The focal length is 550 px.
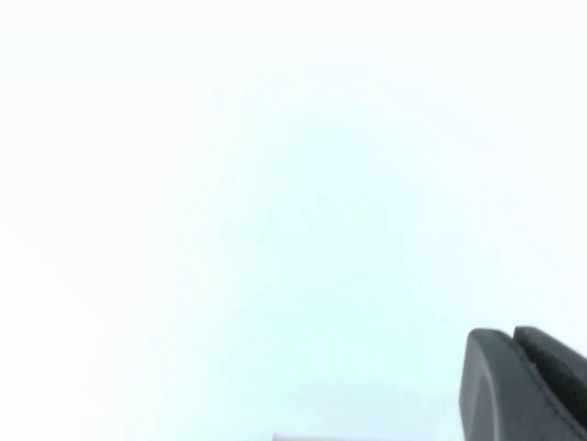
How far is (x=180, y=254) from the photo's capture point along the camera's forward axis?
573 millimetres

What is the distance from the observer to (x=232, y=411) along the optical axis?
58.6cm

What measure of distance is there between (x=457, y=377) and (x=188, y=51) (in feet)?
1.425

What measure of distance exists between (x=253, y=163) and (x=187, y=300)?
0.159 meters

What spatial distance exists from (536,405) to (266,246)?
0.496 meters

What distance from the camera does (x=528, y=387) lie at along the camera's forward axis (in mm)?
86

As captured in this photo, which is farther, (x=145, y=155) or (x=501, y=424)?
(x=145, y=155)

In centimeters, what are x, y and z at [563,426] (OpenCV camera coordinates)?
(3.7, 2.7, 7.6)

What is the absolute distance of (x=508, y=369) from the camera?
3.60 inches

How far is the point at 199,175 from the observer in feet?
1.863

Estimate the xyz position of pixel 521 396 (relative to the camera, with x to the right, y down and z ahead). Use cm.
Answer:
(3.5, 2.5, 8.4)

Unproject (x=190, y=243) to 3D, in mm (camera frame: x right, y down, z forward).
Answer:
(-104, 15, 572)

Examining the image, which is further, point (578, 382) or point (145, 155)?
point (145, 155)

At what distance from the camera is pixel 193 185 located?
568mm

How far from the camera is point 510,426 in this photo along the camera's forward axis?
7.7cm

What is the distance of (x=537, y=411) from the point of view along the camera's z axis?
0.262 feet

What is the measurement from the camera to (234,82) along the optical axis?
0.562 m

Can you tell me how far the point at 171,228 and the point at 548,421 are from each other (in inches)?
20.47

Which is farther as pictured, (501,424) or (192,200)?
(192,200)

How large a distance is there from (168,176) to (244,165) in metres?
0.079

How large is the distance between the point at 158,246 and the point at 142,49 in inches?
7.84
